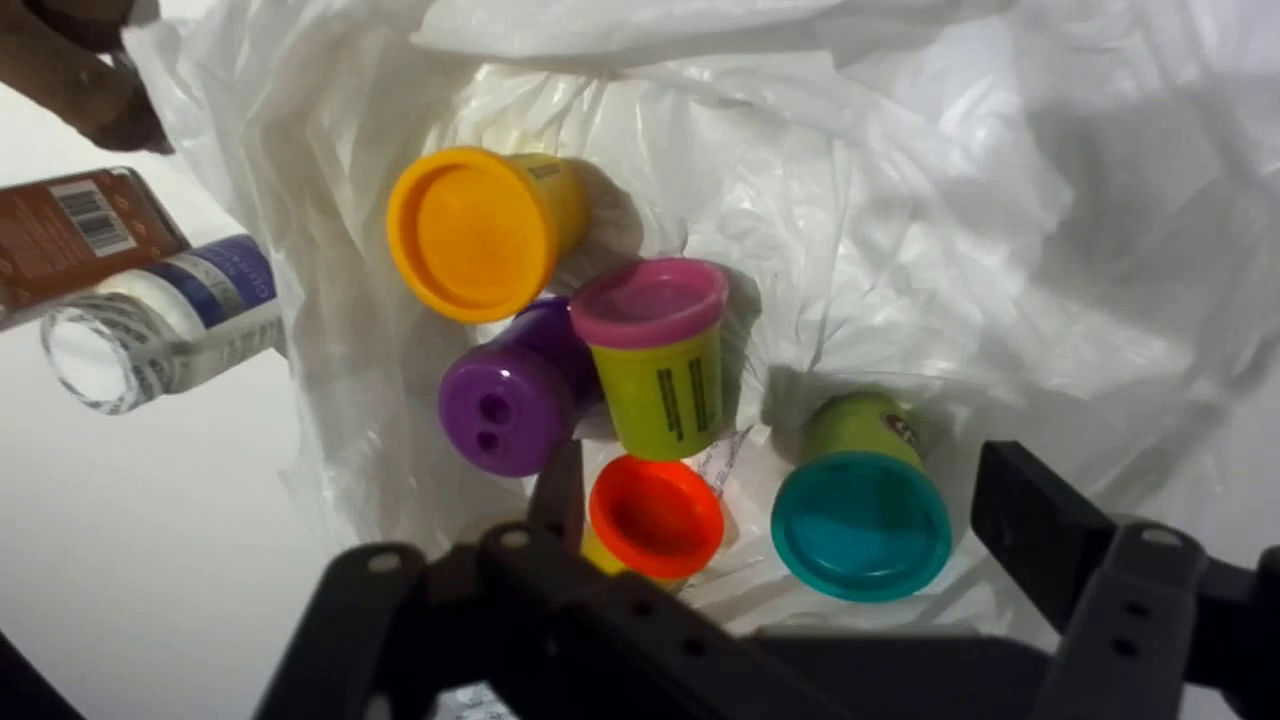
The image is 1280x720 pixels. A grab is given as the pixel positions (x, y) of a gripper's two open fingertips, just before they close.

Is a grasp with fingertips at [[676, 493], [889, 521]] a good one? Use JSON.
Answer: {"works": false, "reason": "finger_hits_object"}

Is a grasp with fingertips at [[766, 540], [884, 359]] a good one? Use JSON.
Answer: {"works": true}

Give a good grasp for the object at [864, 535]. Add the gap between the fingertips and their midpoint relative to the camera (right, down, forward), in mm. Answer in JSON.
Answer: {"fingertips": [[752, 462], [986, 498]], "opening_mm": 73, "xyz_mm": [72, 37, 238]}

